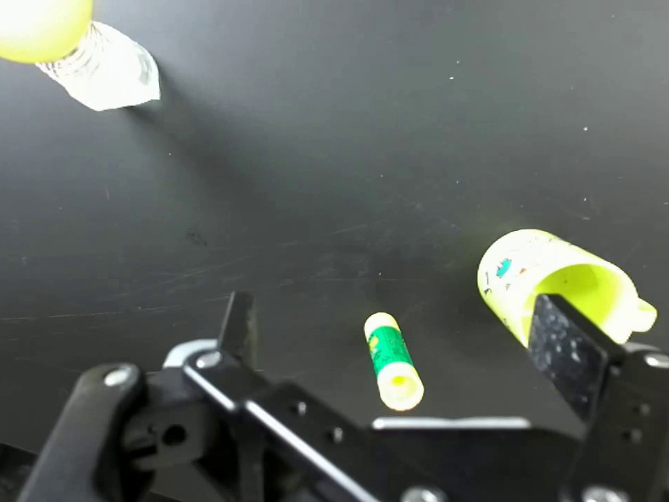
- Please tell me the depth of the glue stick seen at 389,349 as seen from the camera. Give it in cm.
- 40.2 centimetres
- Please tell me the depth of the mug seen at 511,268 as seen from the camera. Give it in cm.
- 40.1 centimetres
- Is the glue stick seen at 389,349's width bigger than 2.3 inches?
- no
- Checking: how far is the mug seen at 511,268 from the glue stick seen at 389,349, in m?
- 0.115 metres
